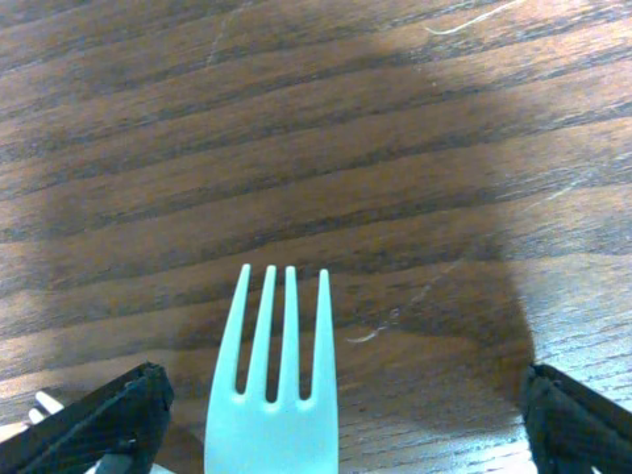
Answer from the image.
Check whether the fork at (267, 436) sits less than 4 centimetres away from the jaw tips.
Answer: yes
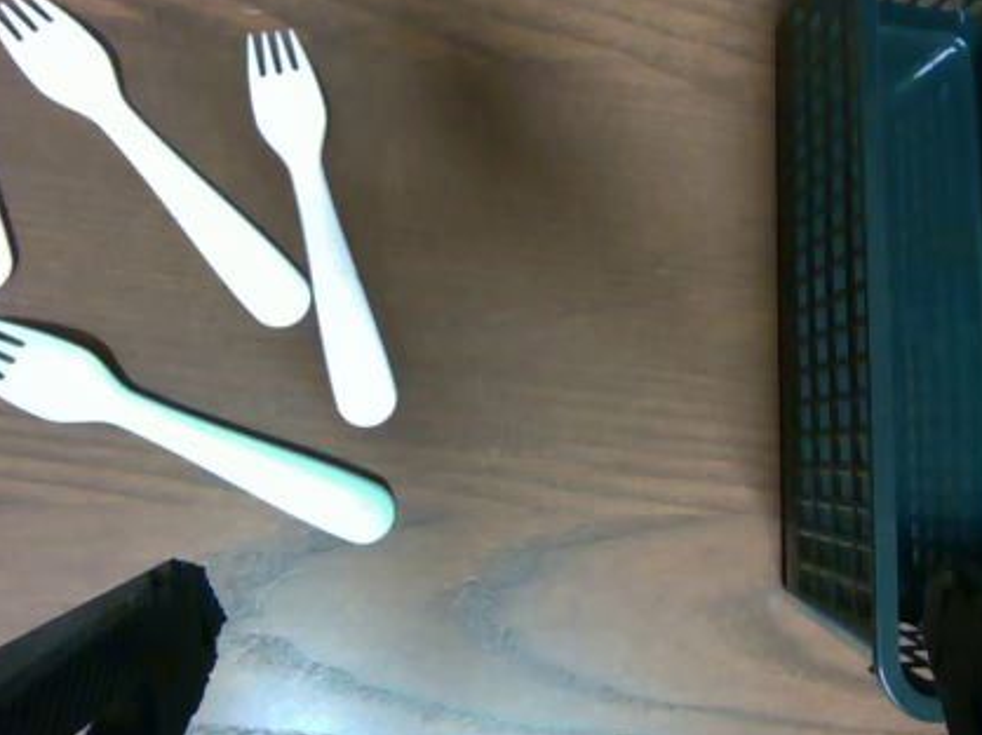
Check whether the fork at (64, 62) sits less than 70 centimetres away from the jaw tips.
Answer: yes
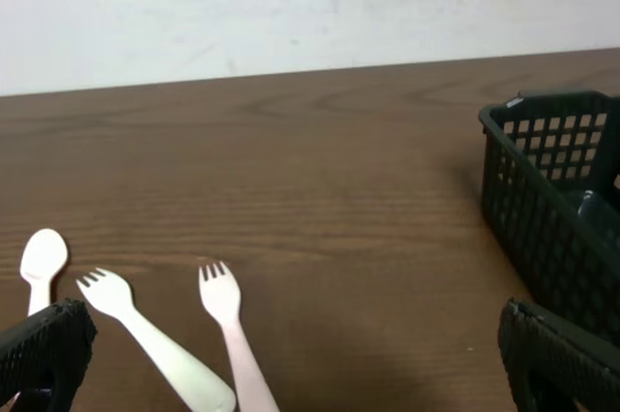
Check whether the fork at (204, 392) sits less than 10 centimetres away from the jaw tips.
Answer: no
